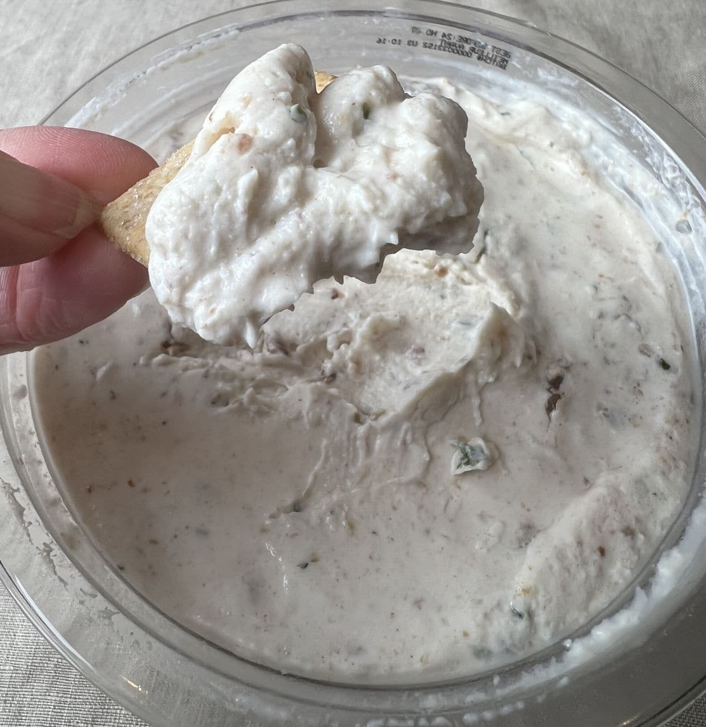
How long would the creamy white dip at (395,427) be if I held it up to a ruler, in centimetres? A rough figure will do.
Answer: roughly 11 centimetres
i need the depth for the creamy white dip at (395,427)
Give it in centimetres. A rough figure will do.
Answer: roughly 15 centimetres
